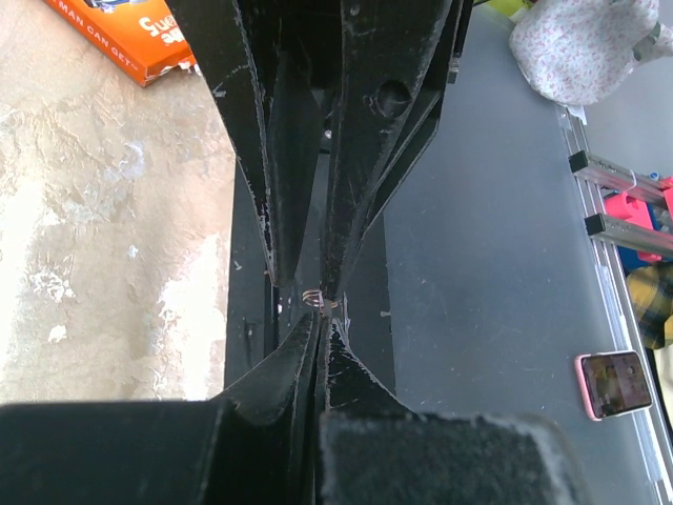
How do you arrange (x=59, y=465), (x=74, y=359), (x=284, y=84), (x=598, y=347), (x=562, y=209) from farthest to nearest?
1. (x=562, y=209)
2. (x=598, y=347)
3. (x=74, y=359)
4. (x=284, y=84)
5. (x=59, y=465)

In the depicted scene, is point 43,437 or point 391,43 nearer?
point 43,437

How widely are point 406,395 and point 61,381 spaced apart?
267 millimetres

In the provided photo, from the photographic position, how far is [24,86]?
0.955 ft

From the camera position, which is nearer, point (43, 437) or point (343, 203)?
point (43, 437)

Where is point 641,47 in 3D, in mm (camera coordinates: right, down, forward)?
(445, -309, 604)

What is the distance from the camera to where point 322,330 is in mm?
123

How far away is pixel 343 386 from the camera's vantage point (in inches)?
3.27

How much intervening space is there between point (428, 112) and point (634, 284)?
35.84 inches

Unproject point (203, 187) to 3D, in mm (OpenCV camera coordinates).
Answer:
(-116, -56, 339)

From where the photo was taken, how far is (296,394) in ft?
0.259

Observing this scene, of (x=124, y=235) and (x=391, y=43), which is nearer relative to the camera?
(x=391, y=43)

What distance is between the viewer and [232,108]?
0.355ft

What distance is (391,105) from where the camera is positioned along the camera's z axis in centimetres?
9.7

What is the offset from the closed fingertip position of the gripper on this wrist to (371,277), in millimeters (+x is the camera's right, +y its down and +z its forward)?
(35, -4, 243)

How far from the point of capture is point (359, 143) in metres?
0.104

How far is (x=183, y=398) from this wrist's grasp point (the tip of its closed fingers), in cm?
18.6

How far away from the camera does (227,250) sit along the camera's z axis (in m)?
0.333

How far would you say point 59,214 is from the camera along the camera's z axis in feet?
0.912

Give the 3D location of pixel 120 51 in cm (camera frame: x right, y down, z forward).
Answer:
(-17.4, -16.0, 31.7)

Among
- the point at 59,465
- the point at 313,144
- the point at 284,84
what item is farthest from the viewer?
the point at 313,144

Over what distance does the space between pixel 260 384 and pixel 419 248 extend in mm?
367

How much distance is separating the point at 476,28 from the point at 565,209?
0.323 meters

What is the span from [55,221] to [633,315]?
0.767 meters

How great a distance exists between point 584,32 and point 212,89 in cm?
71.2

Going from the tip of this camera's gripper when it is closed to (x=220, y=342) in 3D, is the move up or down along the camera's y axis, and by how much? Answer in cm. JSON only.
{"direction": "down", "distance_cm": 4.1}

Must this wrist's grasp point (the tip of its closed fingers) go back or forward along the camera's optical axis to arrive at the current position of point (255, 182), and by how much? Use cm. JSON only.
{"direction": "back", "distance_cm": 2.7}
